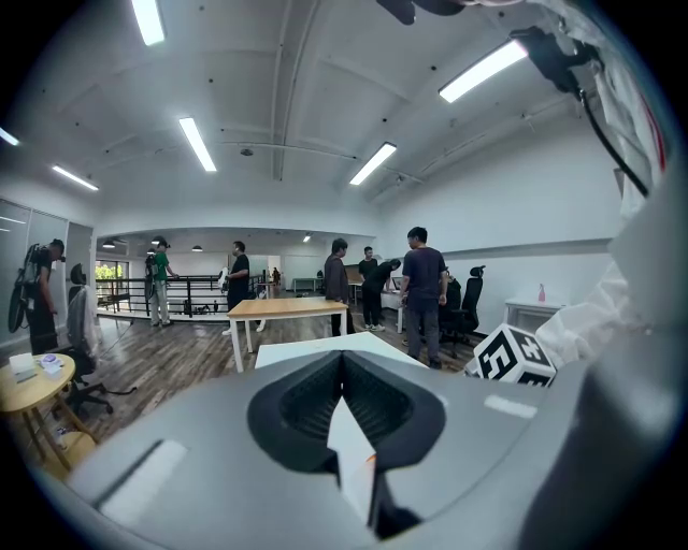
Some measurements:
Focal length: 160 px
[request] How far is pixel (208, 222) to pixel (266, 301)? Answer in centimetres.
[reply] Going straight from pixel (208, 222) to pixel (266, 301) covers 228.4 centimetres.
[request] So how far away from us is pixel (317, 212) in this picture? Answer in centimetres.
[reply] From where the picture was taken, pixel (317, 212) is about 334.8 centimetres away.
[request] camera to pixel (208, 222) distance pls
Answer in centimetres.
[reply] Pixel (208, 222) has a depth from the camera of 256.5 centimetres.
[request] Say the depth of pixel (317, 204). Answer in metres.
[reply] Measured from the camera, pixel (317, 204) is 3.346 metres away.
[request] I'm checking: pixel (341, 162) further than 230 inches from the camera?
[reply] No
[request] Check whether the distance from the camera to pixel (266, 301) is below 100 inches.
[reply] Yes
